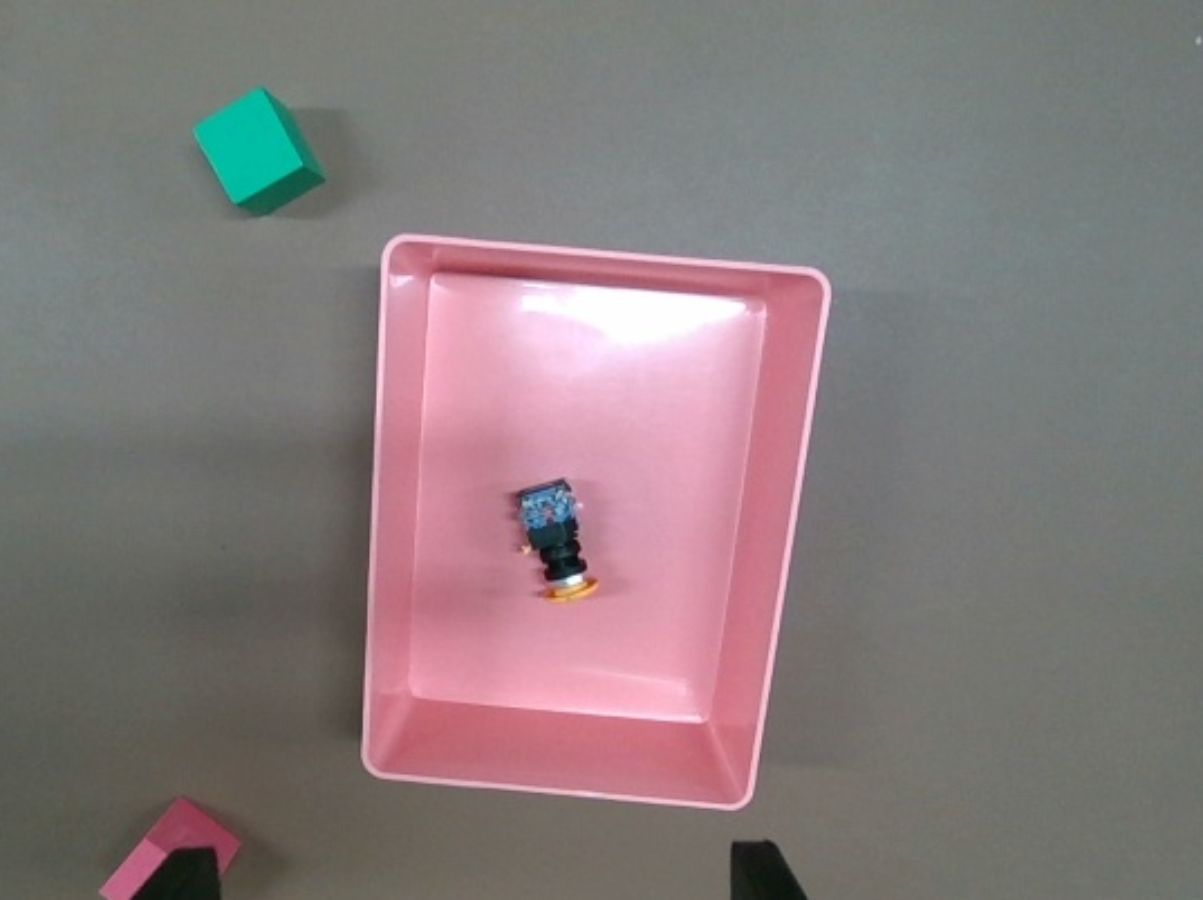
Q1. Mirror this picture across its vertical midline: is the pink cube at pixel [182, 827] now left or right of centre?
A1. Right

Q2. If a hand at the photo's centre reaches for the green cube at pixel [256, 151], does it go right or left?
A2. Left

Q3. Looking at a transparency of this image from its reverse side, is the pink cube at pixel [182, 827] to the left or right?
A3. Right

